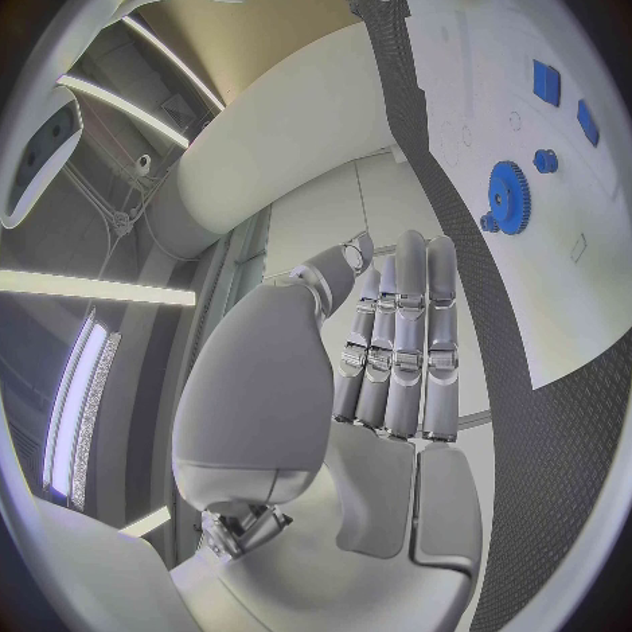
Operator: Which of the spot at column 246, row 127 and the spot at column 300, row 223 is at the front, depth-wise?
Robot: The spot at column 246, row 127 is nearer the lens.
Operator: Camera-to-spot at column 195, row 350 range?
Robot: Its depth is about 1.38 metres.
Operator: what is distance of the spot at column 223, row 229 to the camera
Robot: It's about 1.53 metres away.
